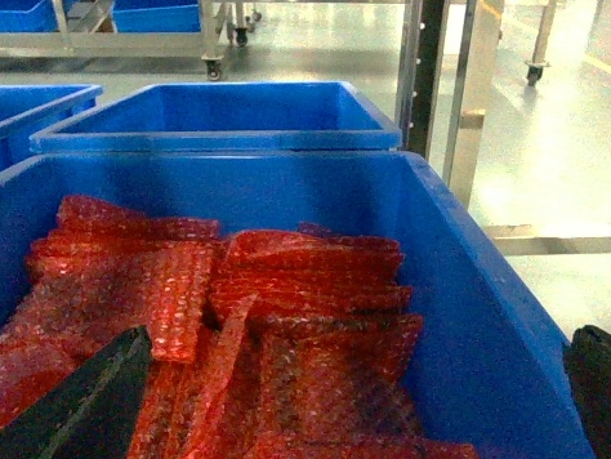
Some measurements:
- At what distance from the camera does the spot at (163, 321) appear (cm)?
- 34.2 cm
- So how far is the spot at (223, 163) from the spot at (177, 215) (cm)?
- 6.9 cm
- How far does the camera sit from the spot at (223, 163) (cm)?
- 47.3 cm
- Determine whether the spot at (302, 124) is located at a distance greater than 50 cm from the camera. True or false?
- true
